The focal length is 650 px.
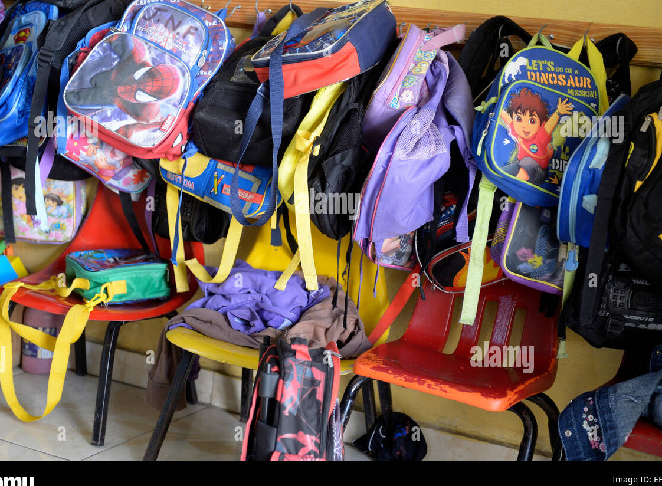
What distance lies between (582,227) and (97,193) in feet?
5.15

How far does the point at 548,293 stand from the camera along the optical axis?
1584 mm

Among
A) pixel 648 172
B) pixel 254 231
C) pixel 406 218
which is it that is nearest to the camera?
pixel 648 172

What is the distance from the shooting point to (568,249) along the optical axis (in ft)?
4.56

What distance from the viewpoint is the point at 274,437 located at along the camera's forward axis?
1.36 metres

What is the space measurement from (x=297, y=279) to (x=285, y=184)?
0.34m

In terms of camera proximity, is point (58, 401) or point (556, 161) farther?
point (58, 401)

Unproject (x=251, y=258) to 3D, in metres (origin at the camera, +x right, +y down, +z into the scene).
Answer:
(-0.24, 0.05, 1.97)

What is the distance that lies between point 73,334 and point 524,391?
118 centimetres

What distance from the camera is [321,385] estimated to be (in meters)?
1.40

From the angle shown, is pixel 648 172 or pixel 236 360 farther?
pixel 236 360

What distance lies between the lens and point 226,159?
169cm

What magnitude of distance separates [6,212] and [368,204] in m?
1.39

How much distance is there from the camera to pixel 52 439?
6.25 feet

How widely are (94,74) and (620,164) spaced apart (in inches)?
51.5

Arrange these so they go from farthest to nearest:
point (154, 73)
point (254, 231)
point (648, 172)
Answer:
point (254, 231)
point (154, 73)
point (648, 172)

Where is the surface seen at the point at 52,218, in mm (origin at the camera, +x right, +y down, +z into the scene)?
(-948, -84, 2217)

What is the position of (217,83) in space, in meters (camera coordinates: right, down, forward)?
(-0.30, -0.42, 1.72)

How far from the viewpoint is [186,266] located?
6.47 feet

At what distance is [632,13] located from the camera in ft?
5.22

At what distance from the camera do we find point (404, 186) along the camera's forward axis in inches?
55.5

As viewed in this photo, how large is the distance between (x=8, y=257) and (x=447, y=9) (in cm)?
175

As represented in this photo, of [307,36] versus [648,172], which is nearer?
[648,172]
